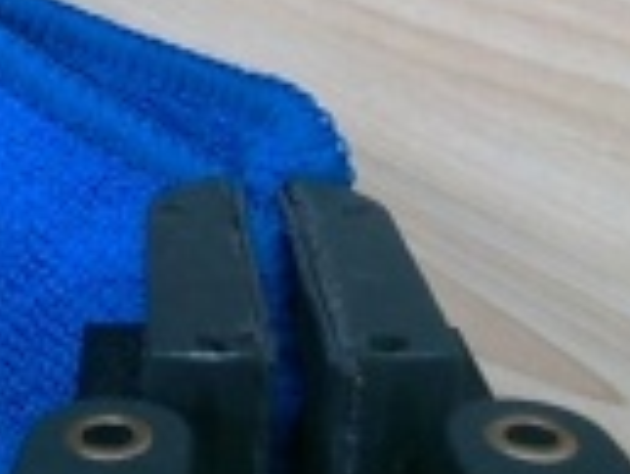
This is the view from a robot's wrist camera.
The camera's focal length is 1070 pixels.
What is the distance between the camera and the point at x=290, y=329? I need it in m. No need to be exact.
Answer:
0.09
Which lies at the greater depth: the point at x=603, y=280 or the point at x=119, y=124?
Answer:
point at x=603, y=280
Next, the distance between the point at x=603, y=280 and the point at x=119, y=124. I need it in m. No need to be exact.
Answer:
0.14
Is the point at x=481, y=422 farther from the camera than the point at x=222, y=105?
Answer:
no
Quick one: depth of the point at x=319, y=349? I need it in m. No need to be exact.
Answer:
0.08
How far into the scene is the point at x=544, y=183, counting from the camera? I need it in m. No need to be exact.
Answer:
0.24
